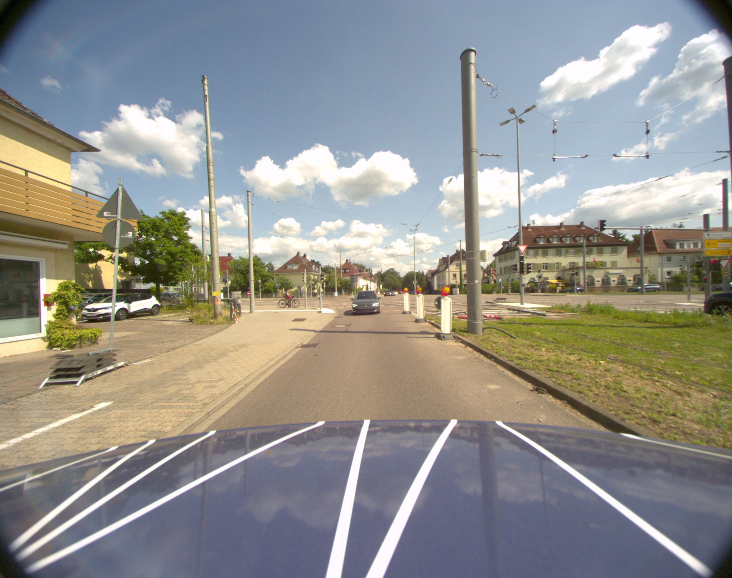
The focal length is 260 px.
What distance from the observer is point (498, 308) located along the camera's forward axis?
17490 mm

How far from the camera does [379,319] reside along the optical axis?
46.5 feet

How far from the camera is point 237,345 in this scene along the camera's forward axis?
814 centimetres

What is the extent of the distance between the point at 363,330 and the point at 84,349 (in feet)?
28.3

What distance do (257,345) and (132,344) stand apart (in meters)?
4.61

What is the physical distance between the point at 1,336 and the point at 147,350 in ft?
9.57

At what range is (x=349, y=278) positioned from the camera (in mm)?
67771

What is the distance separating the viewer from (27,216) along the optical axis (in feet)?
20.4

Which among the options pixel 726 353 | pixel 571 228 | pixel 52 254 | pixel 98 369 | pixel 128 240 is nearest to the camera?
pixel 98 369

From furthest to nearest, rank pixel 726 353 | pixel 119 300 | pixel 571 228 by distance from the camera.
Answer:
pixel 571 228 > pixel 119 300 > pixel 726 353

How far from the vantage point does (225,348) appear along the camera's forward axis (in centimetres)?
772

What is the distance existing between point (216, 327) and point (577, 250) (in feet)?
230

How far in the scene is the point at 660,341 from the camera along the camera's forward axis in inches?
280

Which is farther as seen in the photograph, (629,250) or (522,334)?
(629,250)

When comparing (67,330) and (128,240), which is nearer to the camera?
(128,240)

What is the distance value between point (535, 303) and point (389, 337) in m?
18.3

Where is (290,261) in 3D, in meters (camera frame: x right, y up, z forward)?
(-19.81, 7.79, 65.95)

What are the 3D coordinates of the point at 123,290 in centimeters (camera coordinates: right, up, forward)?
(-2005, 7, 2110)

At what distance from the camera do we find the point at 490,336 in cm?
811

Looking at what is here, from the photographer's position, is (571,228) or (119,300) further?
(571,228)

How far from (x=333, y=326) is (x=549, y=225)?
70.6 m

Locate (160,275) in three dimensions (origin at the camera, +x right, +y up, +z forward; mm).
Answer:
(-16797, 1364, 20899)

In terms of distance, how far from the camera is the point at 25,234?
6943mm
